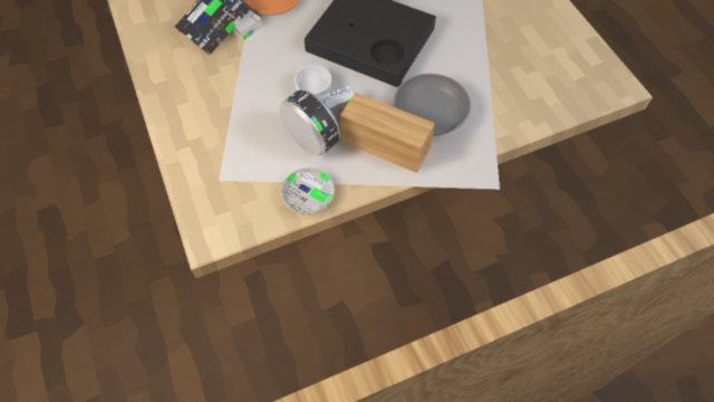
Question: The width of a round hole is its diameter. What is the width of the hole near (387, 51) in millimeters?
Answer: 49

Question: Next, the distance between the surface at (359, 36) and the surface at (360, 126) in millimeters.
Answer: 184

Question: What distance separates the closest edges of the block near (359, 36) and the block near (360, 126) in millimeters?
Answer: 77

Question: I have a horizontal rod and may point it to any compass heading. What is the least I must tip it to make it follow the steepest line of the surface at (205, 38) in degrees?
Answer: 19

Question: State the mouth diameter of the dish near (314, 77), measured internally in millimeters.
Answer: 49

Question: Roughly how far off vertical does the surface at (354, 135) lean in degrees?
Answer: 0

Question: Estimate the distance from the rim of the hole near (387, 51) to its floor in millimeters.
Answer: 13

